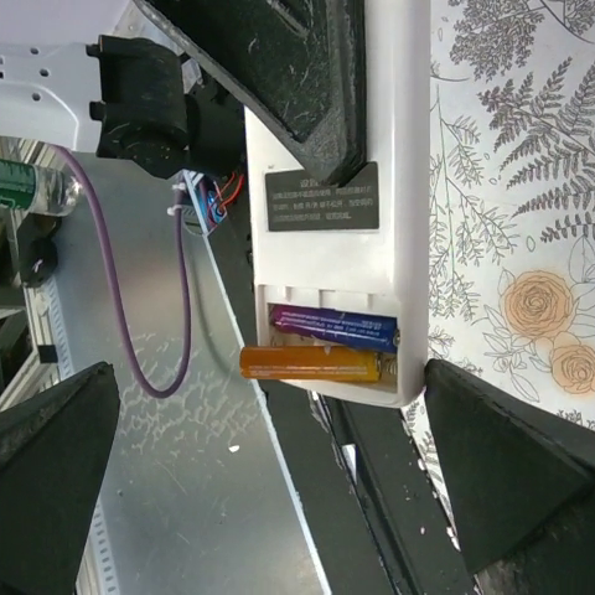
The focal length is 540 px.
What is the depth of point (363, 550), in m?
0.385
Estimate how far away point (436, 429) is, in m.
0.138
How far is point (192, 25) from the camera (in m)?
0.144
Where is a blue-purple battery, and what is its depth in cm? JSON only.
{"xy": [362, 331], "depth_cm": 14.7}
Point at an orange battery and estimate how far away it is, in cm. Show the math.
Location: (310, 362)
Endpoints: (239, 363), (378, 363)
Apparent span = 378 - 239 = 139 px
Actual span ≈ 4.1 cm
Distance from the camera = focal length * actual span / apparent span = 540 * 4.1 / 139 = 15.9 cm
